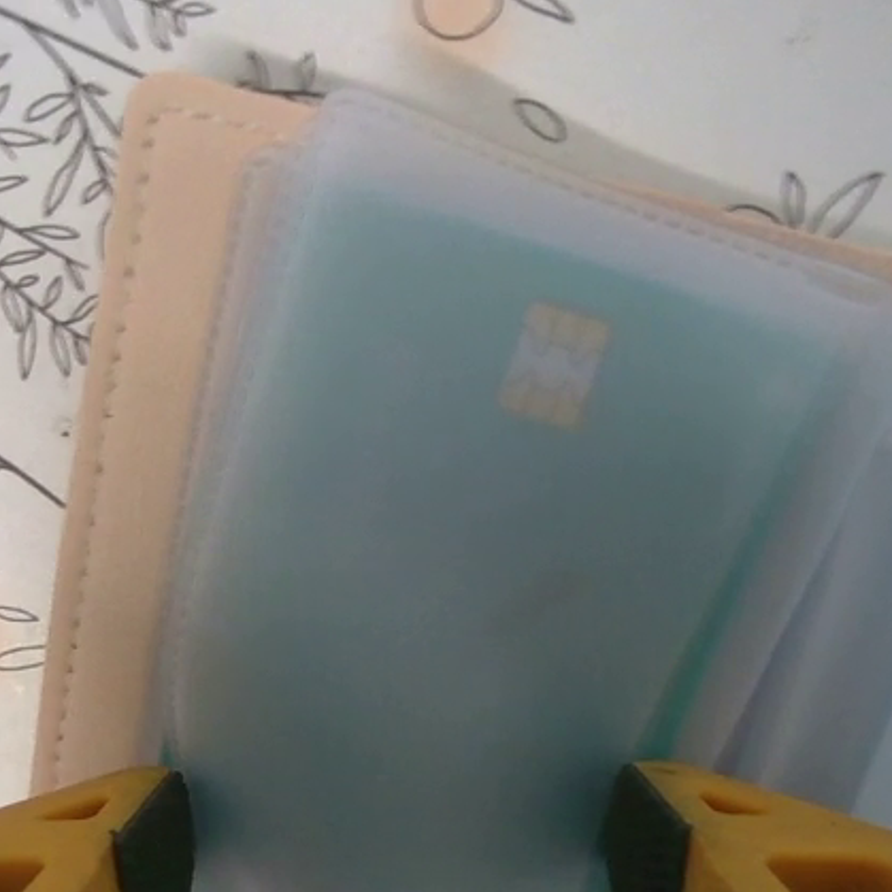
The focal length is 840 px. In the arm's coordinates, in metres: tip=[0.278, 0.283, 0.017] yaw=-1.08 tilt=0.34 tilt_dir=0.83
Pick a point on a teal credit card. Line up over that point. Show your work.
Teal credit card: pixel (507, 460)
Spot straight below the gripper: (403, 806)
Offset right in the image: about 0.012 m
Offset up in the image: about 0.039 m
Image right, in the arm's axes = (cos(yaw), sin(yaw)) = (cos(-1.08), sin(-1.08)) = (0.471, -0.882)
Image up, in the arm's axes = (-sin(yaw), cos(yaw)) = (0.882, 0.471)
Move = offset right * image right + offset up * image up = 0.012 * (0.471, -0.882) + 0.039 * (0.882, 0.471) = (0.040, 0.008) m
Target = tip + move = (0.278, 0.283) + (0.040, 0.008) = (0.318, 0.291) m
Length of the move = sqrt(0.040^2 + 0.008^2) = 0.041 m
Already lined up (within 0.02 m)? 0.041 >= 0.02, so no
